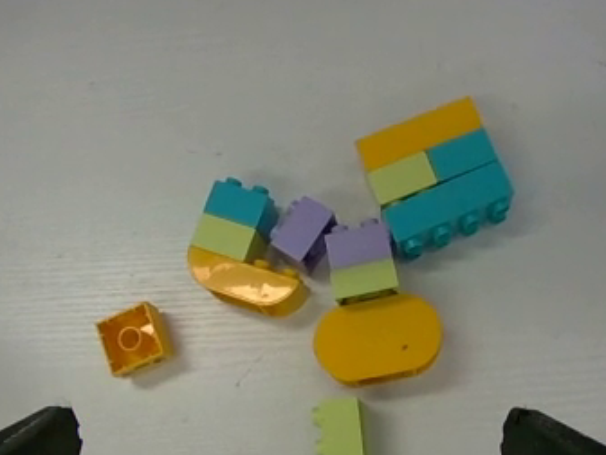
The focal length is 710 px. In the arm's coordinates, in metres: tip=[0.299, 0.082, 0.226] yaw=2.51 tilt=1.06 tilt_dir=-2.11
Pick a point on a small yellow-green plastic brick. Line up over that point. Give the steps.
Small yellow-green plastic brick: at (338, 416)
Spot straight below the gripper: (364, 447)
Gap right in the picture ≈ -0.013 m
Gap up in the picture ≈ 0.016 m
Picture right, in the arm's axes = (cos(yaw), sin(yaw)) = (cos(2.51), sin(2.51)) = (-0.807, 0.590)
Picture up, in the arm's axes = (-sin(yaw), cos(yaw)) = (-0.590, -0.807)
Move = gap right × picture right + gap up × picture up = -0.013 × (-0.807, 0.590) + 0.016 × (-0.590, -0.807) = (0.001, -0.021) m
Goal = tip + move = (0.299, 0.082) + (0.001, -0.021) = (0.300, 0.061) m
Distance to move = √(0.001² + (-0.021)²) = 0.021 m
Lined up before moving (within 0.02 m)? 0.021 ≥ 0.02, so no
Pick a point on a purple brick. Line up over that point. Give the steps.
Purple brick: at (367, 244)
Spot straight below the gripper: (364, 447)
Gap right in the picture ≈ 0.004 m
Gap up in the picture ≈ 0.100 m
Picture right, in the arm's axes = (cos(yaw), sin(yaw)) = (cos(2.51), sin(2.51)) = (-0.807, 0.590)
Picture up, in the arm's axes = (-sin(yaw), cos(yaw)) = (-0.590, -0.807)
Move = gap right × picture right + gap up × picture up = 0.004 × (-0.807, 0.590) + 0.100 × (-0.590, -0.807) = (-0.062, -0.078) m
Goal = tip + move = (0.299, 0.082) + (-0.062, -0.078) = (0.237, 0.004) m
Distance to move = √((-0.062)² + (-0.078)²) = 0.100 m
Lined up before moving (within 0.02 m)? 0.100 ≥ 0.02, so no
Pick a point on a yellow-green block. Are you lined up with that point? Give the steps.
Yellow-green block: at (410, 174)
Spot straight below the gripper: (364, 447)
Gap right in the picture ≈ 0.027 m
Gap up in the picture ≈ 0.136 m
Picture right, in the arm's axes = (cos(yaw), sin(yaw)) = (cos(2.51), sin(2.51)) = (-0.807, 0.590)
Picture up, in the arm's axes = (-sin(yaw), cos(yaw)) = (-0.590, -0.807)
Move = gap right × picture right + gap up × picture up = 0.027 × (-0.807, 0.590) + 0.136 × (-0.590, -0.807) = (-0.102, -0.094) m
Goal = tip + move = (0.299, 0.082) + (-0.102, -0.094) = (0.197, -0.012) m
Distance to move = √((-0.102)² + (-0.094)²) = 0.139 m
Lined up (within 0.02 m)? 0.139 ≥ 0.02, so no
